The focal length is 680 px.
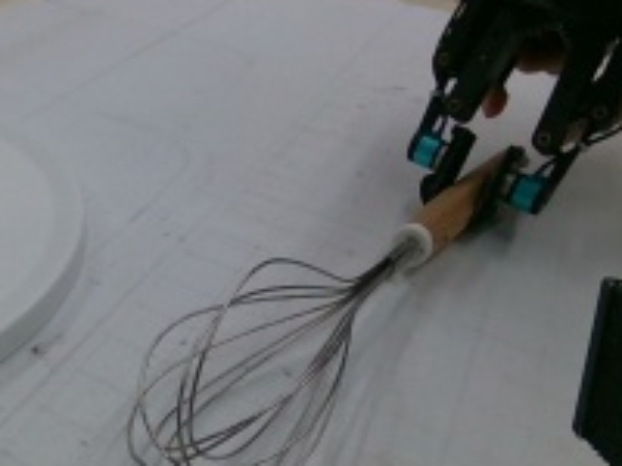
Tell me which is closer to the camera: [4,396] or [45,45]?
[4,396]

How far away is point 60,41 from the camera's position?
1.498 feet

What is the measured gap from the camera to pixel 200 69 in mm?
450

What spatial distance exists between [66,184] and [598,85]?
0.757ft

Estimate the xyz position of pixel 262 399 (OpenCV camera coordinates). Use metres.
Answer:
(-0.017, 0.057, 0.229)

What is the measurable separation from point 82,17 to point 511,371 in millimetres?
404

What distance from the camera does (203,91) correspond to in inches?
16.69

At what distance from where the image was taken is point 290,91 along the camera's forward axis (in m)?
0.443

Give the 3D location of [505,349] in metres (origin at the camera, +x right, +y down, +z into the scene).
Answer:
(0.073, 0.045, 0.274)

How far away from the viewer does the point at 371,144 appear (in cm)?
39.8

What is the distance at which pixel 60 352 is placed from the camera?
226 mm

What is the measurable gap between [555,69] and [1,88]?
303 millimetres

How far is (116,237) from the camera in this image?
28.7 cm

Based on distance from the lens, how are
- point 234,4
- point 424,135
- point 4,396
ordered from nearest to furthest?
point 4,396, point 424,135, point 234,4

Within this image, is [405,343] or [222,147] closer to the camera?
[405,343]

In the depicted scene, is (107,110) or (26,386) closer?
(26,386)

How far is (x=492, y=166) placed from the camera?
340 mm

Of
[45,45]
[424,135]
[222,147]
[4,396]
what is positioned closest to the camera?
[4,396]

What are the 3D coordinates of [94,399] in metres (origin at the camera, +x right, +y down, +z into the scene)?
(-0.071, 0.055, 0.213)

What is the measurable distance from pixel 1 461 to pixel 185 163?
194 millimetres

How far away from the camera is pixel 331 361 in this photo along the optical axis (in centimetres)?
25.0

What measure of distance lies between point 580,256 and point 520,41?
0.334ft

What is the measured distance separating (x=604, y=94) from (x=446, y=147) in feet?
0.215
